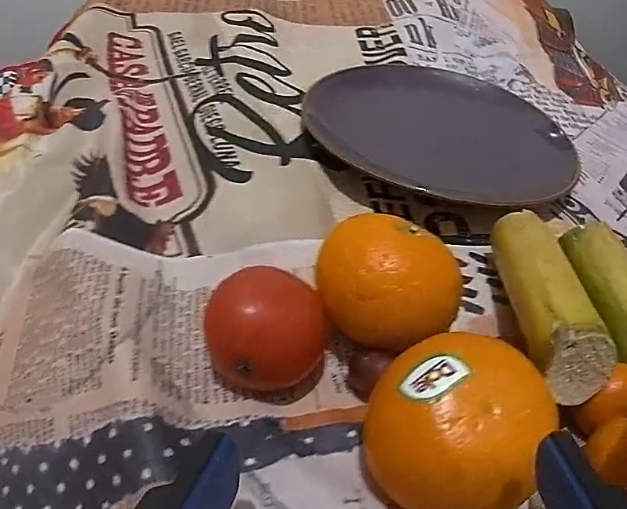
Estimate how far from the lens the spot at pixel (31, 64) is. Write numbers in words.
Twenty-seven inches
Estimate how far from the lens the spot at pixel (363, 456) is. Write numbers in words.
Seven inches
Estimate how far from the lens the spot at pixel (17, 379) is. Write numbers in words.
Seven inches
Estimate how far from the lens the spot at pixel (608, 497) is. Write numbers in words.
Three inches
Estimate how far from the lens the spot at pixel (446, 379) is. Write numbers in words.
Five inches
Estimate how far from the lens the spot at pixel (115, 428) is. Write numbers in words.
Six inches
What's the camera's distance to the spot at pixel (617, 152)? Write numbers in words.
Fourteen inches
